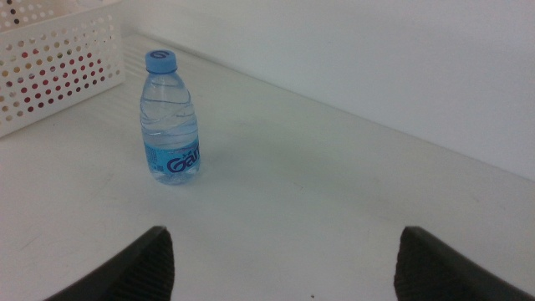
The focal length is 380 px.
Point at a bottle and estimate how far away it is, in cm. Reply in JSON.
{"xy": [168, 117], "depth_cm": 42.1}
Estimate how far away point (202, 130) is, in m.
0.599
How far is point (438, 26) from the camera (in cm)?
51.7
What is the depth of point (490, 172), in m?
0.558
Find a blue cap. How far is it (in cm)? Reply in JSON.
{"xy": [160, 58], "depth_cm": 39.6}
